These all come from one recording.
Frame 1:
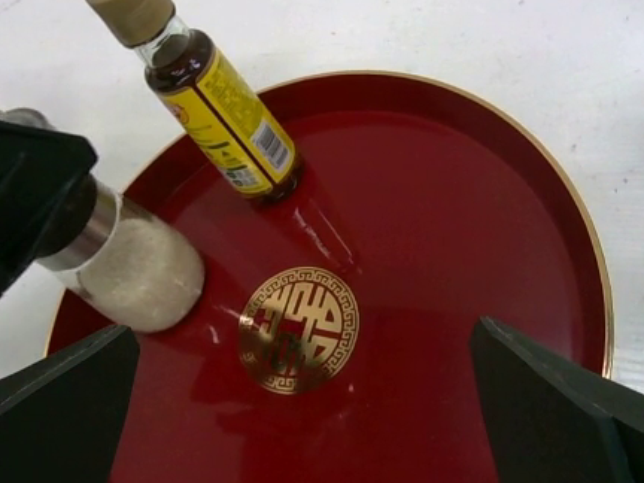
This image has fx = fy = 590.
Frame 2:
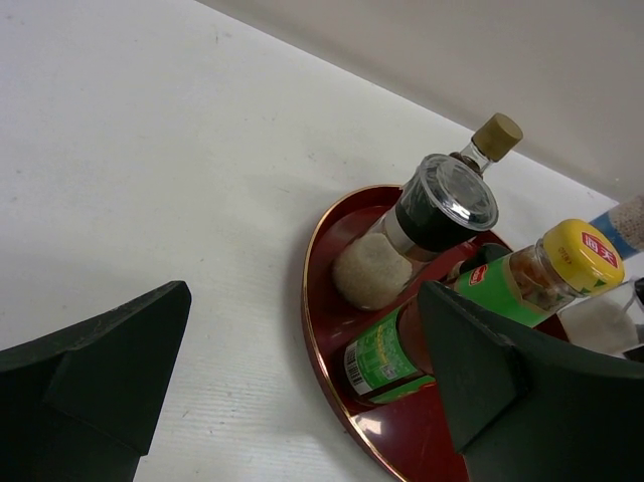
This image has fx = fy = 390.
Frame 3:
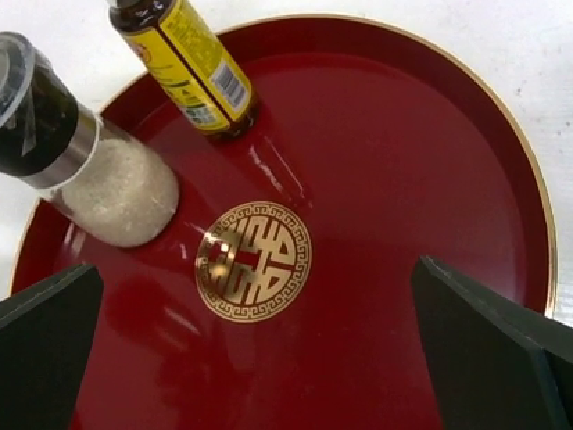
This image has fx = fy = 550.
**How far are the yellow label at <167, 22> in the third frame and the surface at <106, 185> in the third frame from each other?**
0.090 metres

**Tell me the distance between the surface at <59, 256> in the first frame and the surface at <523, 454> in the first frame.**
0.228 metres

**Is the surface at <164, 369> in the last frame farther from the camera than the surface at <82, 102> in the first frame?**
no

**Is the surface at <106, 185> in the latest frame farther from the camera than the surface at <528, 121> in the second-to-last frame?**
no

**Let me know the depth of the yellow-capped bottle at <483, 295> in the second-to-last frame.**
0.190 metres

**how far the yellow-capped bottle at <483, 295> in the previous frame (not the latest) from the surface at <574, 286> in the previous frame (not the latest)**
0.040 metres

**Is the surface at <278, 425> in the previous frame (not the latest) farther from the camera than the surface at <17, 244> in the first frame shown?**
yes

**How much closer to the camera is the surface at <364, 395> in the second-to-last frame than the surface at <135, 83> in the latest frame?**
0.088 metres

